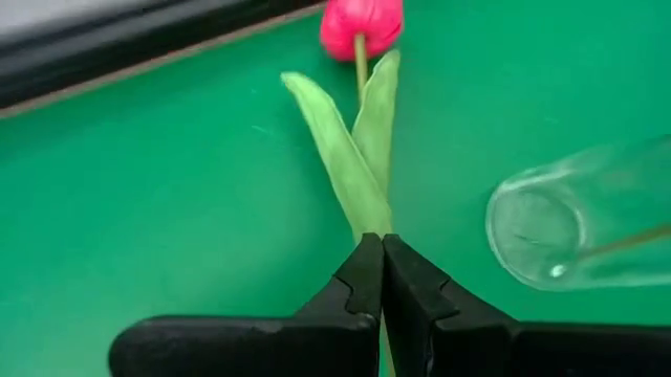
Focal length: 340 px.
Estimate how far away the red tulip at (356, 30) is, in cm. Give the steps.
True size ≈ 4.0 cm
Opposite edges: (320, 30), (402, 30)
Apparent size = 402 − 320 = 82 px
Distance = focal length × true size / apparent size = 340 × 4.0 / 82 = 16.6 cm
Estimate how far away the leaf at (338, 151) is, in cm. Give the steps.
True size ≈ 1.4 cm
Opposite edges: (322, 159), (354, 145)
Apparent size = √((354 − 322)² + (159 − 145)²) = 35 px
Distance = focal length × true size / apparent size = 340 × 1.4 / 35 = 13.6 cm
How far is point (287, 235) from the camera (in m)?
0.156
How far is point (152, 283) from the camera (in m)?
0.143
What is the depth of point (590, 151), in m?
0.192
